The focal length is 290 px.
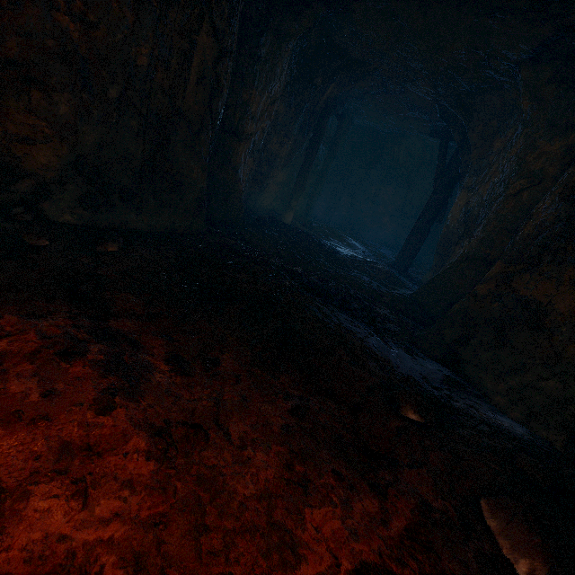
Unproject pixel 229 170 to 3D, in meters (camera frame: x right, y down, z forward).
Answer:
(-1.16, -2.35, 5.76)

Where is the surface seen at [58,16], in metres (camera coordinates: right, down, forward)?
(-2.01, -2.38, 2.53)

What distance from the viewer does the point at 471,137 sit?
6.96 m

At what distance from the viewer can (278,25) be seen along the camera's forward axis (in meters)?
5.33

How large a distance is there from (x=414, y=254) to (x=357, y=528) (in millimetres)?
8666

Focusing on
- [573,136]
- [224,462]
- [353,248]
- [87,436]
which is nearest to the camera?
[87,436]

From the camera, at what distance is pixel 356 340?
339cm

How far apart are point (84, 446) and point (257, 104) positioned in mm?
6420

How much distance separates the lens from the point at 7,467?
1.12m

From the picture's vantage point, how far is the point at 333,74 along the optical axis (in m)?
7.27

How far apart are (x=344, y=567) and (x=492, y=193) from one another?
6.54 meters

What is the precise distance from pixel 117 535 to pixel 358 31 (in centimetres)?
818

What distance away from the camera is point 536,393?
9.43ft

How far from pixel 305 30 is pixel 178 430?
7.15 metres

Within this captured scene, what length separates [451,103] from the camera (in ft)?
22.5

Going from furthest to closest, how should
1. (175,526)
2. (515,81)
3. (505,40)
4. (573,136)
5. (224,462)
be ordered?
1. (515,81)
2. (505,40)
3. (573,136)
4. (224,462)
5. (175,526)

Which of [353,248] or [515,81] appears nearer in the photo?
[515,81]

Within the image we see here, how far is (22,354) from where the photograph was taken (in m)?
1.59

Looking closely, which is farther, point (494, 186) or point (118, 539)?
point (494, 186)

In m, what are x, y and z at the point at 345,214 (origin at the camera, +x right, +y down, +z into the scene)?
(2.84, -3.59, 14.10)

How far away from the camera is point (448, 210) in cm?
1277

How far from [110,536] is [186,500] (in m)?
0.30

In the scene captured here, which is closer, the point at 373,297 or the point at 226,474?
the point at 226,474
